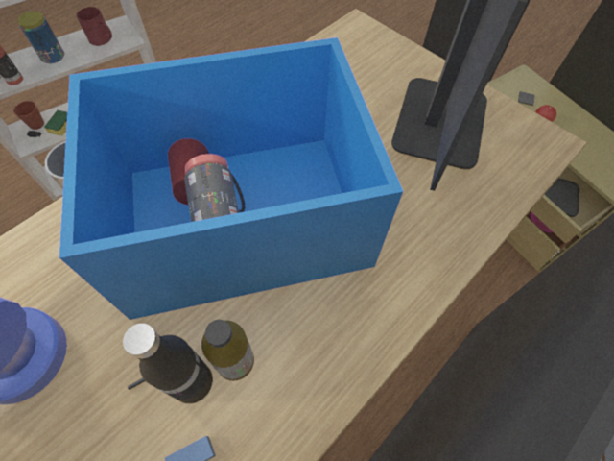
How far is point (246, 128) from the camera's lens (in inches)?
29.67

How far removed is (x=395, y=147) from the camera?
818mm

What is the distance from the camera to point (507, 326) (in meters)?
1.00

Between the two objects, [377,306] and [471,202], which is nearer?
[377,306]

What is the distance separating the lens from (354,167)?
65.2 cm

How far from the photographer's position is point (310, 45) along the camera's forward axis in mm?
641

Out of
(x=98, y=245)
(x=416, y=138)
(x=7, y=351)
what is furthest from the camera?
(x=416, y=138)

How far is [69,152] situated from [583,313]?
713mm

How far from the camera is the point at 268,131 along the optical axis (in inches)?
30.44

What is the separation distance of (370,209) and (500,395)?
1.169 feet

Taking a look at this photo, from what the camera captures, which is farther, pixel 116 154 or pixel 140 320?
pixel 116 154

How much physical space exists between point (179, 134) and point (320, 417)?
0.51m

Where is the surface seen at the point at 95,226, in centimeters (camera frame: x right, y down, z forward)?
(-27.6, -0.6, 54.4)

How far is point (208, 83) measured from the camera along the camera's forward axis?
65.2 centimetres

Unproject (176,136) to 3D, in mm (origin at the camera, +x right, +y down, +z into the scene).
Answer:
(-230, -164, 732)

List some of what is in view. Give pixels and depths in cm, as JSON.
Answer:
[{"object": "monitor", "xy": [482, 60], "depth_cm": 51.3}, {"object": "block", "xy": [194, 451], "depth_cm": 54.1}, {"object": "bottle", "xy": [169, 364], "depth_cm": 45.1}]

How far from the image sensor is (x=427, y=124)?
845 millimetres

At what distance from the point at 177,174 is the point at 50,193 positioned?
1479 mm
